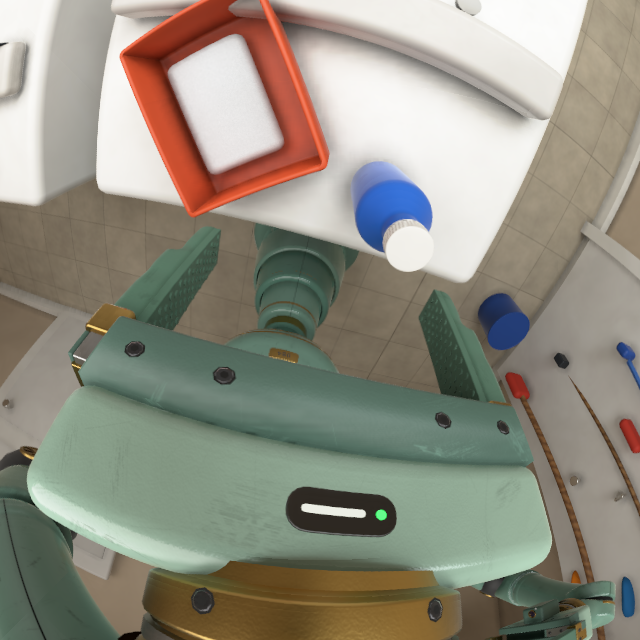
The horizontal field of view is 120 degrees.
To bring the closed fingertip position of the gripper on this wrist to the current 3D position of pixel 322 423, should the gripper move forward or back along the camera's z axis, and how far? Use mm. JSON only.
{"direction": "back", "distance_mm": 94}

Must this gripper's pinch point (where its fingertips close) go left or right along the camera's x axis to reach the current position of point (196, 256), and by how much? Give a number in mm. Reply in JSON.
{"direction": "left", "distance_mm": 53}

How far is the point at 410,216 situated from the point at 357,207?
2.97 inches

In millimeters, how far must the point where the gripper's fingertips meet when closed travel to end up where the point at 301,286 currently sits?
767

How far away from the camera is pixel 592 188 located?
1.147 m

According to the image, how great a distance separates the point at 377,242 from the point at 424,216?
0.213 feet

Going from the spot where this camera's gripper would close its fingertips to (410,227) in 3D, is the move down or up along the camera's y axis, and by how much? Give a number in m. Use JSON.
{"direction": "up", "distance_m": 0.064}

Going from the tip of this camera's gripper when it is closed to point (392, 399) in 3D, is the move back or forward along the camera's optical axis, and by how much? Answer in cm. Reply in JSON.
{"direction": "back", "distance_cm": 8.4}

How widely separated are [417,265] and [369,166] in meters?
0.231

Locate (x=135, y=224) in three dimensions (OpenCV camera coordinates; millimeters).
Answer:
(-1065, -551, 1485)

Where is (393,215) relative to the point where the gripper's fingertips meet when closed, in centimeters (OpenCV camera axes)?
(7.6, -9.1, 16.1)

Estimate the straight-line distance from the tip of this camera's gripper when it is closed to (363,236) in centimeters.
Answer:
23.8

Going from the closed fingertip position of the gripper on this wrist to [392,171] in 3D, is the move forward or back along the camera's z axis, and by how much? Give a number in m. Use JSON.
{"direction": "forward", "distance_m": 0.226}

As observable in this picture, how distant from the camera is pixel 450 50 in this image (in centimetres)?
27.5

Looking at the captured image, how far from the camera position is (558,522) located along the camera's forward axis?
98.2 centimetres

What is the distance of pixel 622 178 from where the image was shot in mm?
1003

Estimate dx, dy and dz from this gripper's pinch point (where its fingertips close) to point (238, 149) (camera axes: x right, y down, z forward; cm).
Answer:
(-13.2, -24.6, 26.8)

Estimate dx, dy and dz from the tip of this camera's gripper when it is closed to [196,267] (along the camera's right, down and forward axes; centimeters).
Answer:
(-5.4, 0.1, -3.4)

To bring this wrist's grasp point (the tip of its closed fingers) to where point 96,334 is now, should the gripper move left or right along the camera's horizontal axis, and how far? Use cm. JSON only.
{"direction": "left", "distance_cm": 6.4}

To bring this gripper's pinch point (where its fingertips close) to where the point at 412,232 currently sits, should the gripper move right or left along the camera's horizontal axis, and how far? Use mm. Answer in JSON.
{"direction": "right", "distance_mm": 85}
